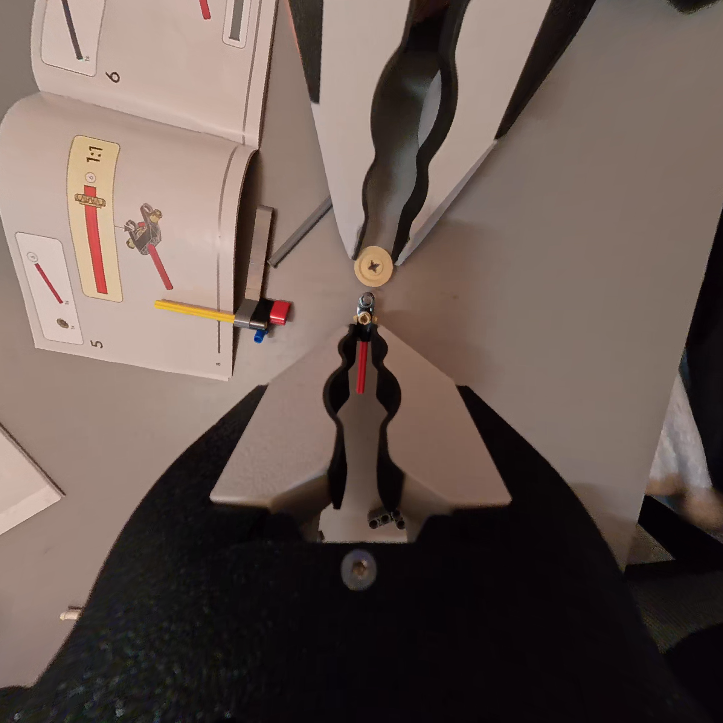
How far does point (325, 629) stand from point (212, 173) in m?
0.175

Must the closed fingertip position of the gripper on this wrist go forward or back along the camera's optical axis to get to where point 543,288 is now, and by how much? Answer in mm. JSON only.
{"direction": "forward", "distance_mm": 33}

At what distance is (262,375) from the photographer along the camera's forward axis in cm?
18.1

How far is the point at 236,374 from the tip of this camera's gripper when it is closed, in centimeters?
8.2

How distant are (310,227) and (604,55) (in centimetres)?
18.7

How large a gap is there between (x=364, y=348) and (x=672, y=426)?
0.980 feet

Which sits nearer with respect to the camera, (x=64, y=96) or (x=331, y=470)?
(x=331, y=470)

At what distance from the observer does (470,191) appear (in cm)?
17.3

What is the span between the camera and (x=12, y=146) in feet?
0.436

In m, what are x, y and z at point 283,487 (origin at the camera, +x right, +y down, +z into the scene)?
(-0.017, 0.028, 0.067)

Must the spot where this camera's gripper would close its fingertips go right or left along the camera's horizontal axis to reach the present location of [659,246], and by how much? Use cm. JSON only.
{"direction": "right", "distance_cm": 18.3}

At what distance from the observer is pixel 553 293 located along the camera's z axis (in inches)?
7.35

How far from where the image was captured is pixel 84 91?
0.146 m

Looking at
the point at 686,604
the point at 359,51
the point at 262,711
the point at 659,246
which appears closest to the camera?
the point at 262,711

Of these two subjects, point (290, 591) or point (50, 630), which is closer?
point (290, 591)

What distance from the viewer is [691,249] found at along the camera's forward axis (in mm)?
189

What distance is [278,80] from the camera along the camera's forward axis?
0.512ft

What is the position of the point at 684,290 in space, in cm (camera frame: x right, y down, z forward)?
(20.6, -4.5, 19.3)

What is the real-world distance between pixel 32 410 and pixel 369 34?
24.2 cm

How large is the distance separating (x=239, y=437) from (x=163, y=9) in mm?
209

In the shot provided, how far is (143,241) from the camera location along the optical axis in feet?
0.479

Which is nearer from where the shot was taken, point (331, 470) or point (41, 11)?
point (331, 470)

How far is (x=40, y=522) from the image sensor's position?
0.601 ft

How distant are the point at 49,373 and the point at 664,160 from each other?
0.375m

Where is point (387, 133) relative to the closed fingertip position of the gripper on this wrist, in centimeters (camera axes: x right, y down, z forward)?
(1.4, -10.9, 1.2)

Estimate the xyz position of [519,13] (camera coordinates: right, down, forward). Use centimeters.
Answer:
(4.7, -10.4, 9.1)

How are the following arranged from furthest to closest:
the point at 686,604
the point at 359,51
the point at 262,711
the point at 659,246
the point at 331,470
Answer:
the point at 686,604, the point at 659,246, the point at 359,51, the point at 331,470, the point at 262,711
